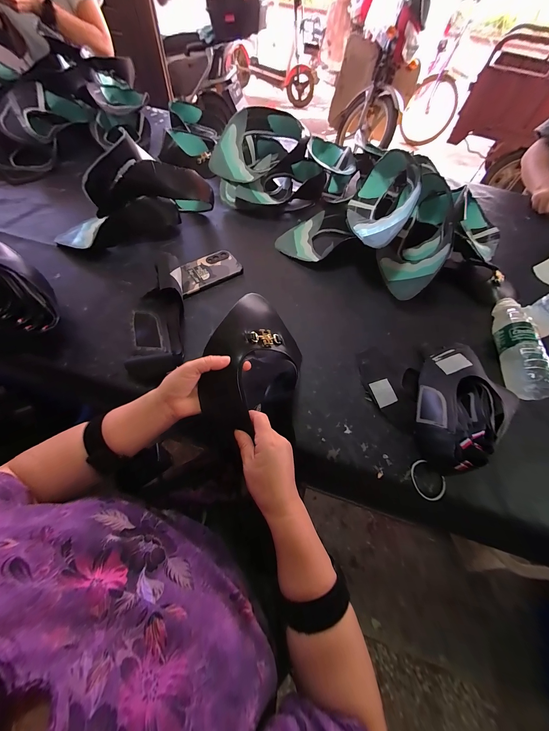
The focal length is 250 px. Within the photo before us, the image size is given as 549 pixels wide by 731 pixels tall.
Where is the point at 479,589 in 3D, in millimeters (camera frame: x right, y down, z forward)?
(752, 814, 956)

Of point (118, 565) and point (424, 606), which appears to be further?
point (424, 606)

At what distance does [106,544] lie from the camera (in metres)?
0.231

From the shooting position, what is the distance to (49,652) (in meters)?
0.157

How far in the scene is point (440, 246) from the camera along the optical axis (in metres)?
0.475

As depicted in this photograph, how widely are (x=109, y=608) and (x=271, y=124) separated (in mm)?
911

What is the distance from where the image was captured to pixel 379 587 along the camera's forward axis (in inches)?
34.95

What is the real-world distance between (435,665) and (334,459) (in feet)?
3.194

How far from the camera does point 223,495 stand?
47.9 centimetres

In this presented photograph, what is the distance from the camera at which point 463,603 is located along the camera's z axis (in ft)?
2.905

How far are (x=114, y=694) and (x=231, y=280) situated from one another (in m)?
0.528

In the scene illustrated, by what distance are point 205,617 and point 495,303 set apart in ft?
2.350

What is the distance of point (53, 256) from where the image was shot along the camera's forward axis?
0.527 m

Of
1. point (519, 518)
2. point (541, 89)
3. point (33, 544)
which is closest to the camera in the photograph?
point (33, 544)

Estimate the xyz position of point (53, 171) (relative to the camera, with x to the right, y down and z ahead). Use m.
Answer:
(-0.604, -0.537, 0.685)

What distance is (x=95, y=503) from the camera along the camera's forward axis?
10.50 inches

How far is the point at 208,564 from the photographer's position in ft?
0.824

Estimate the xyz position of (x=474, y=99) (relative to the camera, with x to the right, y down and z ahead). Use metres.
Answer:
(1.416, -1.891, 1.687)

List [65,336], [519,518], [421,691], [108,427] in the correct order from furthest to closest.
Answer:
[421,691], [65,336], [519,518], [108,427]

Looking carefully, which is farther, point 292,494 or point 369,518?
point 369,518

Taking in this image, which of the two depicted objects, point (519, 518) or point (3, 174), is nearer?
point (519, 518)

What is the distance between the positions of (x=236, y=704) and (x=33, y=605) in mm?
144

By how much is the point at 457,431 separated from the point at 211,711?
14.31 inches
